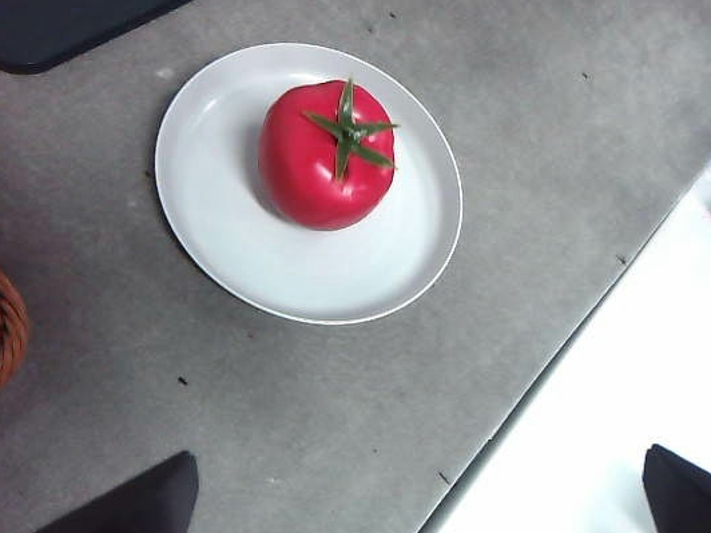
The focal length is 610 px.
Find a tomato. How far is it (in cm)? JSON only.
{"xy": [326, 154], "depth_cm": 32.1}
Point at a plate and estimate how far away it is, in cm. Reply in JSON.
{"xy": [239, 225], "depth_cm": 35.8}
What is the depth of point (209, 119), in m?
0.367
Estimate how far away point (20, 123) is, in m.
0.332
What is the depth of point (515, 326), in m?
0.412
